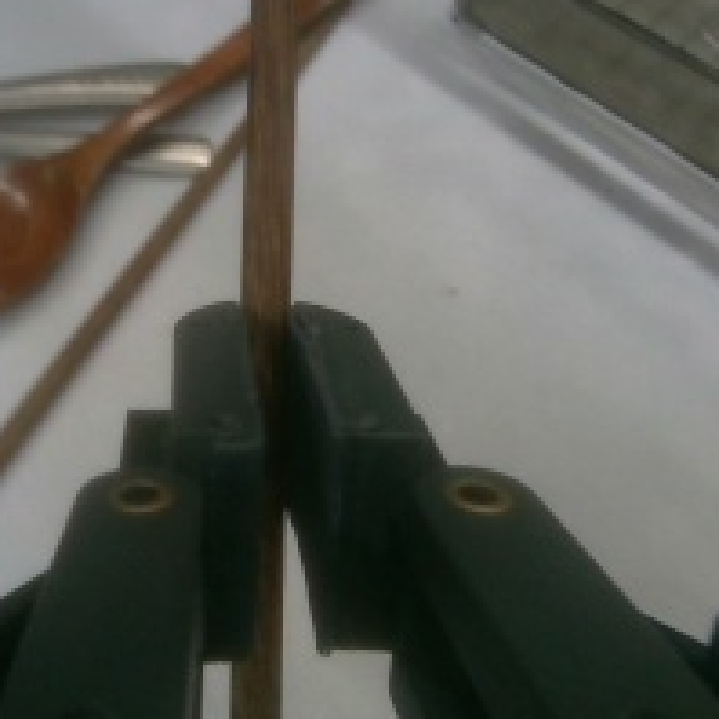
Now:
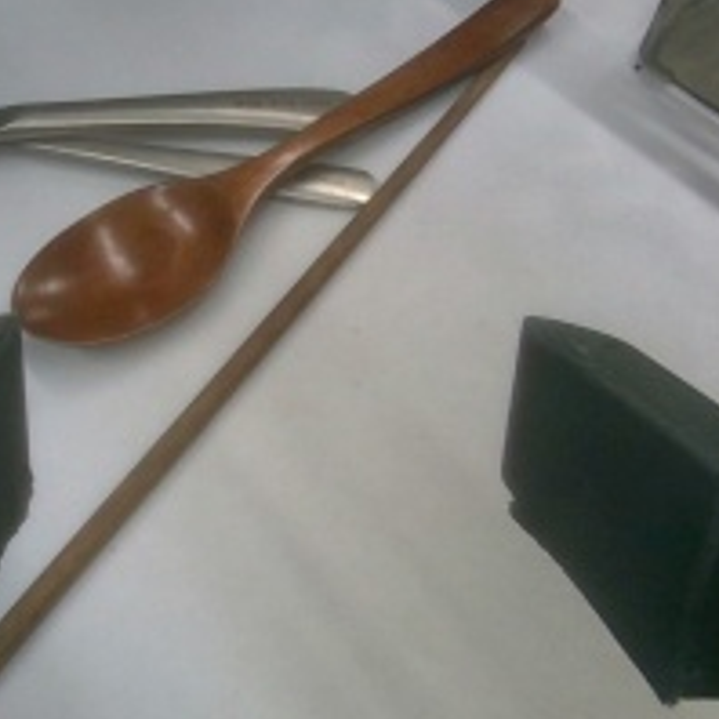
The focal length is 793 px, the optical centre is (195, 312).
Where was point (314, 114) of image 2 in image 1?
[153, 87]
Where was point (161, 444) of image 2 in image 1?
[20, 412]
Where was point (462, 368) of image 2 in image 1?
hidden
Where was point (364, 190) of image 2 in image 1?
[204, 156]
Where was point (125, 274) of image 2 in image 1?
out of view
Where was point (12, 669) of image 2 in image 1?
out of view
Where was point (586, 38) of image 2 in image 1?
out of view
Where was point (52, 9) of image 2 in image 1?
out of view
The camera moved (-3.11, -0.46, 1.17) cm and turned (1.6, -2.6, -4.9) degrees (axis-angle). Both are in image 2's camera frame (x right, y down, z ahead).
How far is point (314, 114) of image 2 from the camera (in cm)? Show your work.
Match in image 1: (153, 87)
Lens distortion: small
With the camera's turn undone = (153, 87) rotated by (-1.6, 2.6, 4.9) degrees = (207, 110)
Parallax in x = 207 − 314 = -107 px
Pixels from centre = 207 − 195 = 12 px
Depth = (focal length × move right − pixels from centre × move ahead) ÷ parallax = (793 × (-3.11) − 12 × 1.17) ÷ (-107) = (-2466.23 − 14.04) ÷ (-107) = -2480.27 ÷ (-107) = 23.2 cm
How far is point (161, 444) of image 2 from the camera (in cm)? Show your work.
Match in image 1: (20, 412)
Lens distortion: small
With the camera's turn undone = (20, 412) rotated by (-1.6, 2.6, 4.9) degrees = (48, 420)
Parallax in x = 48 − 161 = -113 px
Pixels from centre = 48 − 195 = -147 px
Depth = (focal length × move right − pixels from centre × move ahead) ÷ parallax = (793 × (-3.11) − (-147) × 1.17) ÷ (-113) = (-2466.23 − (-171.99)) ÷ (-113) = -2294.24 ÷ (-113) = 20.3 cm
